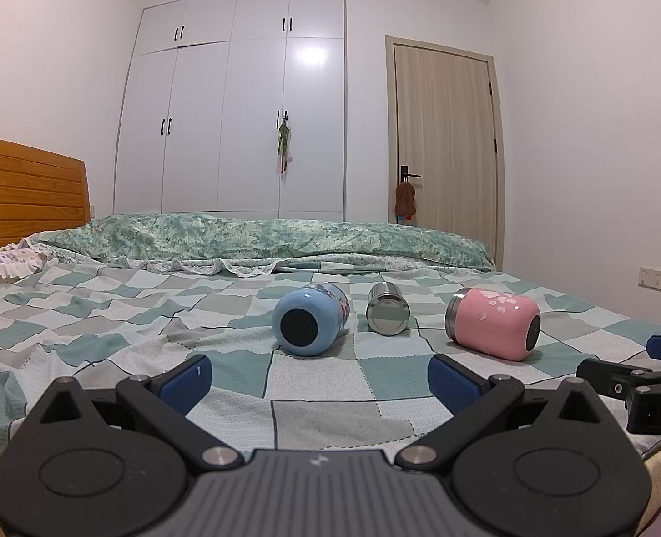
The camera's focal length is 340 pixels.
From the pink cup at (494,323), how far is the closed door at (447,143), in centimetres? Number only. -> 220.6
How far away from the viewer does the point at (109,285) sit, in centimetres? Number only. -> 74.3
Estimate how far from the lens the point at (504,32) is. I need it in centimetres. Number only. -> 196.9
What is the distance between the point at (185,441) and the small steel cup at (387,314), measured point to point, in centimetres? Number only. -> 43.6
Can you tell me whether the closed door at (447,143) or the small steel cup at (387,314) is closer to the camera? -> small steel cup
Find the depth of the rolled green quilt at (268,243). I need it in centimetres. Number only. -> 110.0
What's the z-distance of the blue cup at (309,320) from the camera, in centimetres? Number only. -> 38.5
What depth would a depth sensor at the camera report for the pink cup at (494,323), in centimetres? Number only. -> 37.0
